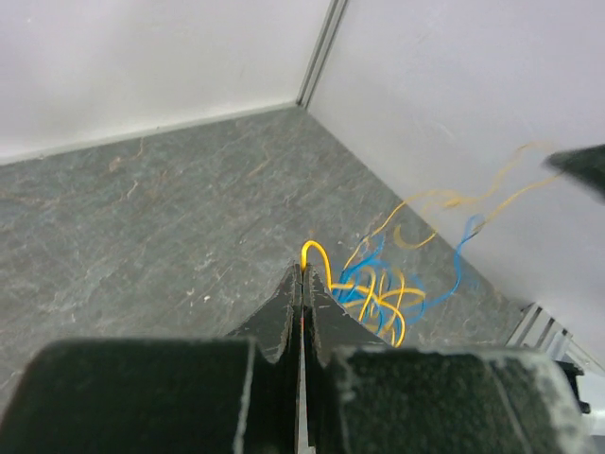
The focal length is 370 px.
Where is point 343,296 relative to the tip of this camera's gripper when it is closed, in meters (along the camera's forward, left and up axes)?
(0.461, -0.060, -0.093)

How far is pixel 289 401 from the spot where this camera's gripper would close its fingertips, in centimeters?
9.7

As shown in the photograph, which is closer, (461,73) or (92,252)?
(92,252)

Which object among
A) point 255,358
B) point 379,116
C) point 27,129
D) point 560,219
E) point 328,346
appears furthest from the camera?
point 379,116

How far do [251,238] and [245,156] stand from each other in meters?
0.211

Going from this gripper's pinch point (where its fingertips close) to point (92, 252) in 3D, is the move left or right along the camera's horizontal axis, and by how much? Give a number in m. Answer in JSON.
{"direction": "left", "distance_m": 0.301}

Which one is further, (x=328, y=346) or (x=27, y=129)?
(x=27, y=129)

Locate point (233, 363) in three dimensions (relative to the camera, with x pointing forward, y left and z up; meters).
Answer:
(0.033, 0.007, -0.012)

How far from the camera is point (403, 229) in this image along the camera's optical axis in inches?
30.34

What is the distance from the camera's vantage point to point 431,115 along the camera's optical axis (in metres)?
0.769

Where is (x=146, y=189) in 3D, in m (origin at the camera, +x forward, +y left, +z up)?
(0.617, 0.270, 0.064)

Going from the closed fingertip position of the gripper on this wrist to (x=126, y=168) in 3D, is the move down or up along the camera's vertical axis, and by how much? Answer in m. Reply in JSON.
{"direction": "up", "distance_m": 0.121}

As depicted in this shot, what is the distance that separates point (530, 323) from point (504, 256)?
0.138 m

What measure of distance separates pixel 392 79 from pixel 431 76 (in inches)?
3.52

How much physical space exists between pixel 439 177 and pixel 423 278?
24.1 centimetres

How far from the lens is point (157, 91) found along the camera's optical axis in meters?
0.687

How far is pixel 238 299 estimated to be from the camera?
21.40 inches

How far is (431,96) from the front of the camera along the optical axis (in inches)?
29.75

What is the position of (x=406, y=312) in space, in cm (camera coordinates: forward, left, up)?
(63.2, -16.8, -14.5)

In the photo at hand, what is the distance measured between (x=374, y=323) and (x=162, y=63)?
58.1 centimetres

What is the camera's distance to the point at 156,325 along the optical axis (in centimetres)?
48.0

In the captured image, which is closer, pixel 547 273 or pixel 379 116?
pixel 547 273

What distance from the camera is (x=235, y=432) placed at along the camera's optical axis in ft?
0.106

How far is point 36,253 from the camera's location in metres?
0.489

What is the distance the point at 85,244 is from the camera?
0.518m

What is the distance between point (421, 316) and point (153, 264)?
1.451ft

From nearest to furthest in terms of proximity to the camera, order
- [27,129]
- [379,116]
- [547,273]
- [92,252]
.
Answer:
1. [92,252]
2. [27,129]
3. [547,273]
4. [379,116]
